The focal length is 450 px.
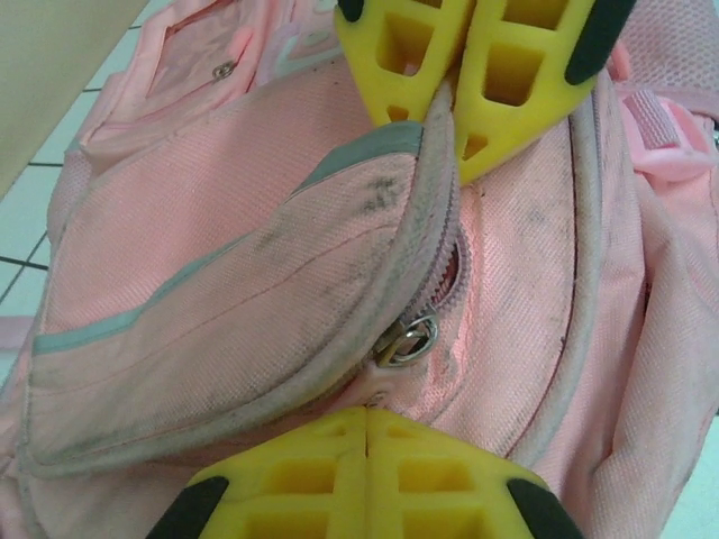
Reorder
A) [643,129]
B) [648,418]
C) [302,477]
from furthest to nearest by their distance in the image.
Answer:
1. [643,129]
2. [648,418]
3. [302,477]

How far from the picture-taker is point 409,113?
0.095m

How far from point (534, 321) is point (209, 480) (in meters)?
0.073

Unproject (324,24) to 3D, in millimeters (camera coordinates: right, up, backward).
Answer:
(-17, 126, -224)

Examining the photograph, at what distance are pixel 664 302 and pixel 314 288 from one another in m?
0.097

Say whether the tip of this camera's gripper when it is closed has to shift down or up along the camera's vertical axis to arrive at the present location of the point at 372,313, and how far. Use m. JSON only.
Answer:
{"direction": "up", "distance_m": 0.027}

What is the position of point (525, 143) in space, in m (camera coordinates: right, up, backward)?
(0.036, 0.028, -0.095)

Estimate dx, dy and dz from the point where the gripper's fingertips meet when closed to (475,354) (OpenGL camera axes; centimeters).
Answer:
(2.4, 1.6, -0.3)

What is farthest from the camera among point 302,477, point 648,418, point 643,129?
point 643,129

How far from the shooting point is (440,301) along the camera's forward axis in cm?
9.0

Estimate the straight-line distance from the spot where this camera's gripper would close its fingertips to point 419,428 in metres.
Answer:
0.017

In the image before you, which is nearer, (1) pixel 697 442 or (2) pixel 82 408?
(1) pixel 697 442

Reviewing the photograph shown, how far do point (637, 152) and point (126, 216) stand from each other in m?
0.210

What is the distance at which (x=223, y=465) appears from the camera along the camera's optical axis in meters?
0.069

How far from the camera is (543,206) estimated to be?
0.358ft

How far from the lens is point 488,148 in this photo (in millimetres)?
94

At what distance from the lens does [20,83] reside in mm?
459

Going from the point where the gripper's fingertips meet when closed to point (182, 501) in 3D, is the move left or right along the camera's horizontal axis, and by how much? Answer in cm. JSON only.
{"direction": "left", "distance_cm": 2.5}

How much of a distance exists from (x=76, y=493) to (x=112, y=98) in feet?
0.786

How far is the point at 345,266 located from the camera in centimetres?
8.5

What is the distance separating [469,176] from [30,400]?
7.75 inches

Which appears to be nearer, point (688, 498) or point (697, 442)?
point (697, 442)

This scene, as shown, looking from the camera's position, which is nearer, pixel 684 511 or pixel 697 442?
pixel 697 442

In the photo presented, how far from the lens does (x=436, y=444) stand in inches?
2.96

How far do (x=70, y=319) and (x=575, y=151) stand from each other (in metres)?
0.207

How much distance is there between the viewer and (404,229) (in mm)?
78

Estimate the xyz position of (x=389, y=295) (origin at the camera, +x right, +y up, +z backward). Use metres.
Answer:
(0.006, -0.004, -0.079)
